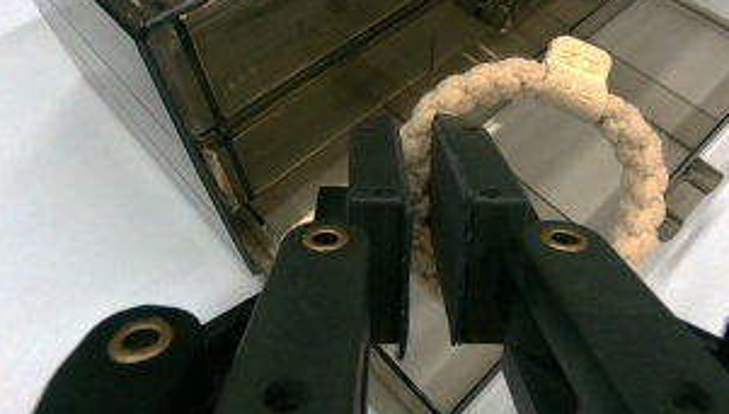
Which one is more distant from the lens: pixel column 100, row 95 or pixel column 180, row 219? Pixel column 100, row 95
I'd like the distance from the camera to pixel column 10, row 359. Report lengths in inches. 6.7 inches
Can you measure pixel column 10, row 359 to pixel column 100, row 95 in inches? 4.3 inches
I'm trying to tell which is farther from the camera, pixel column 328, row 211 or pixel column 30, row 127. Pixel column 30, row 127
